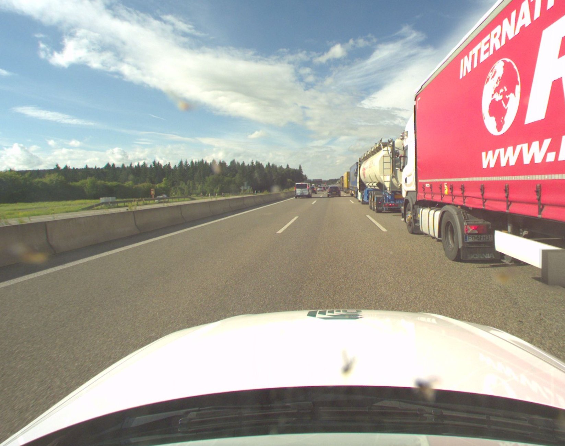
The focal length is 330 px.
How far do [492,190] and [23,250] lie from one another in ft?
31.1

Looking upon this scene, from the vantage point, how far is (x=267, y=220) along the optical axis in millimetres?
15682

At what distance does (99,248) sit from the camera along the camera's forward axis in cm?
971

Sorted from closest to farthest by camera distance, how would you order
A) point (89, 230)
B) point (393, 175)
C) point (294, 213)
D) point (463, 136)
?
1. point (463, 136)
2. point (89, 230)
3. point (393, 175)
4. point (294, 213)

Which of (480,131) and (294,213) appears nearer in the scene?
(480,131)

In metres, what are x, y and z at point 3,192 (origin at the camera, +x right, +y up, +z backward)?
(-43.99, 5.27, -60.56)

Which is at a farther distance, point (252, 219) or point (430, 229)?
point (252, 219)

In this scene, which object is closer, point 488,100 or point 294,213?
point 488,100

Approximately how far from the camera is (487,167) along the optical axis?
14.5 feet

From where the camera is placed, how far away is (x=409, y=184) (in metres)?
9.79

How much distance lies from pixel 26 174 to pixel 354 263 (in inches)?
2772

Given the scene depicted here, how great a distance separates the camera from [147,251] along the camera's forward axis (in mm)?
8779

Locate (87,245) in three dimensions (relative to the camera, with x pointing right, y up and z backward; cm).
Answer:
(-515, -54, -1002)

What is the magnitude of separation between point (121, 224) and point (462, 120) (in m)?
10.6

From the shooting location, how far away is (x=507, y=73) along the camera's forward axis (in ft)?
12.4

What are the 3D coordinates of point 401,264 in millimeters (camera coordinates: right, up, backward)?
(2260, -773, -6105)

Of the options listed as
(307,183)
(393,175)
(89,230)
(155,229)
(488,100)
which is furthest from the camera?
(307,183)

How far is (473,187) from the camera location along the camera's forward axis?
499cm

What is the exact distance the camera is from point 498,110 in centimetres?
405

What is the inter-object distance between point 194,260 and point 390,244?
4.55 m

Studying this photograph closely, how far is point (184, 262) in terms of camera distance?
7219 millimetres

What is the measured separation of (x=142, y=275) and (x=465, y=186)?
19.2ft

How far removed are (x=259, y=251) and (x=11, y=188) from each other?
6878 cm
